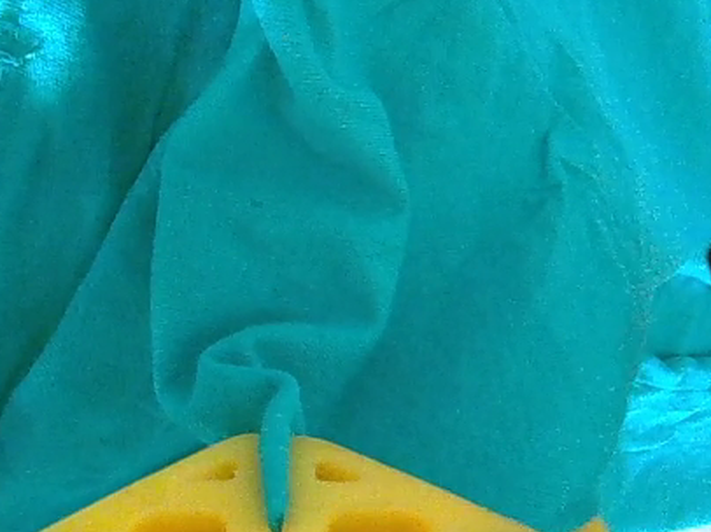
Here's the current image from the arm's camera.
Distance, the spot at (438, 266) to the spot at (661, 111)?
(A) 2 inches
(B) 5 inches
B
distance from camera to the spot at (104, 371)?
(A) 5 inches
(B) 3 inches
A
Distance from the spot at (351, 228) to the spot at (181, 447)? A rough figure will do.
2 inches
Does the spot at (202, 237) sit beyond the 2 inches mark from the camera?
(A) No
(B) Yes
B
